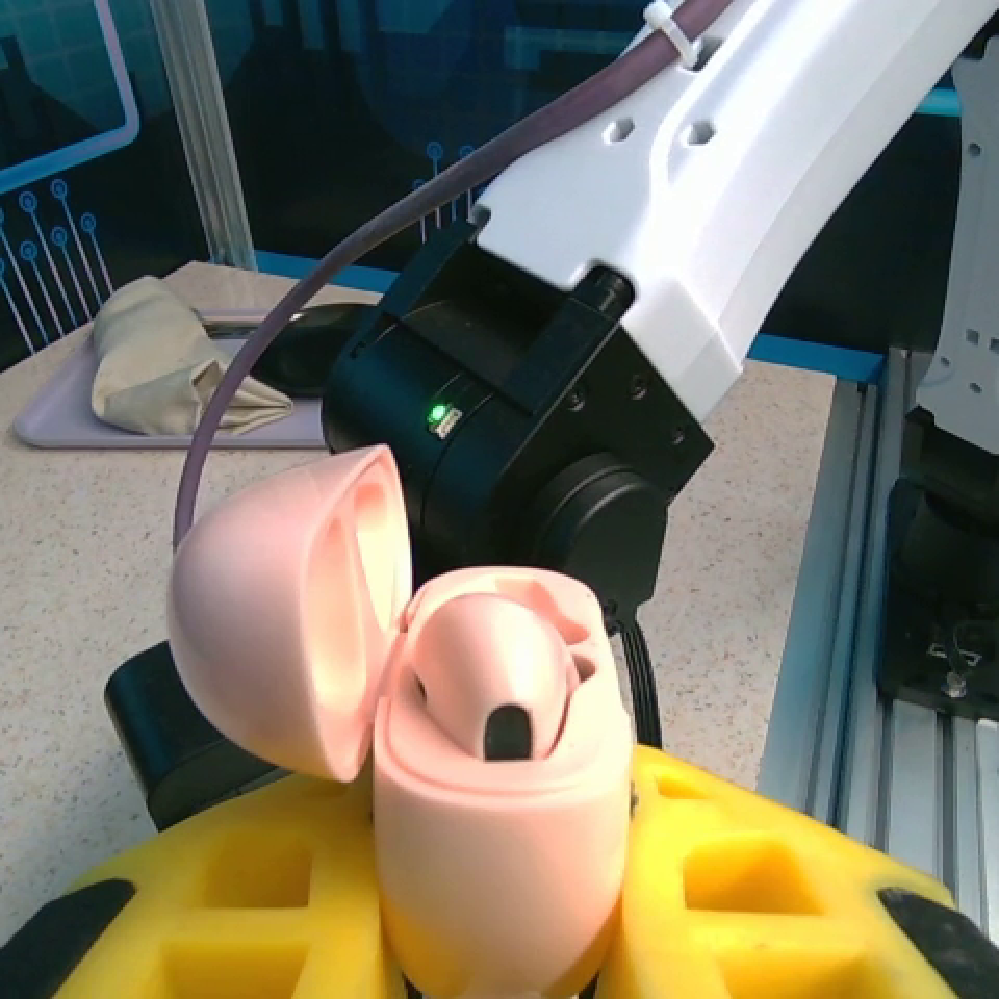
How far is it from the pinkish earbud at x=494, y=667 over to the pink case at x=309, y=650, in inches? 0.6in
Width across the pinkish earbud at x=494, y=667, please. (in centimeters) 1.3cm
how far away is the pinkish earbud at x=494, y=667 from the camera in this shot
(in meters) 0.065m
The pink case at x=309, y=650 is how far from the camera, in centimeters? 6.6cm
